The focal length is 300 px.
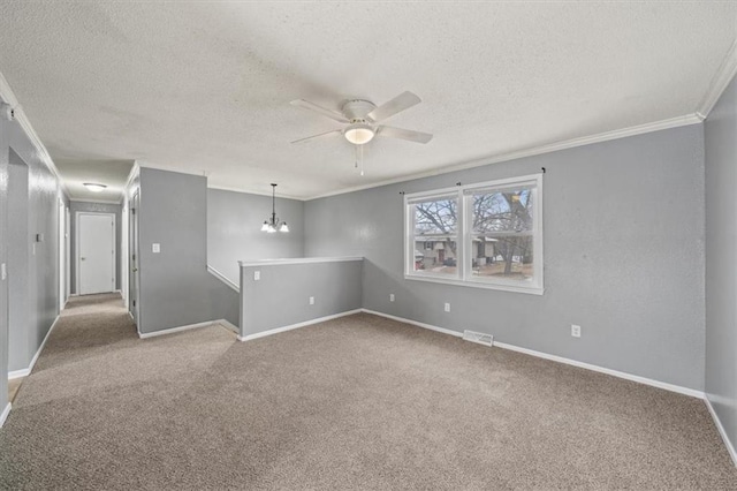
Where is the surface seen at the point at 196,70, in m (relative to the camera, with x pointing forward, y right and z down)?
(1.94, -1.10, -1.12)

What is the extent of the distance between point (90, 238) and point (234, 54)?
27.0 ft

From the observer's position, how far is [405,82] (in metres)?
2.05

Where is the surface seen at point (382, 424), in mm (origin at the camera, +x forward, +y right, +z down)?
(2193, 104, 1296)

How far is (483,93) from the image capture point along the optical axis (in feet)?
7.36

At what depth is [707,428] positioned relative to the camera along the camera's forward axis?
2156 mm

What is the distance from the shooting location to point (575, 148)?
3258 millimetres

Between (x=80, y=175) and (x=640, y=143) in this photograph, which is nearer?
(x=640, y=143)

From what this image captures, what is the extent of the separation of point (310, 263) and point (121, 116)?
9.67ft

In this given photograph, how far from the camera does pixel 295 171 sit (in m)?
4.66

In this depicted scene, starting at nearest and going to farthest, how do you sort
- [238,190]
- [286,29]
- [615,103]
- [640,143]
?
[286,29]
[615,103]
[640,143]
[238,190]

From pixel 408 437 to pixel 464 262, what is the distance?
2.68 meters

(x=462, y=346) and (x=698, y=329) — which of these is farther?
(x=462, y=346)

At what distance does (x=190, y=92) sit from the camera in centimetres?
223

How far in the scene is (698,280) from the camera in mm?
2607

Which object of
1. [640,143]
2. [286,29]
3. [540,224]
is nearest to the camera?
[286,29]

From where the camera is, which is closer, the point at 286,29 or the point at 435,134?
the point at 286,29

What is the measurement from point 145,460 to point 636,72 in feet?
12.8

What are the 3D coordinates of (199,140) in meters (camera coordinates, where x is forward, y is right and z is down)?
(3.26, -1.82, -1.13)

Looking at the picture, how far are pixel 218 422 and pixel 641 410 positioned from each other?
10.7 ft

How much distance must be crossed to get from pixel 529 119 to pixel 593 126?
2.28ft

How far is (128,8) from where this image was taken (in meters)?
1.42

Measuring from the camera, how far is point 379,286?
17.9ft
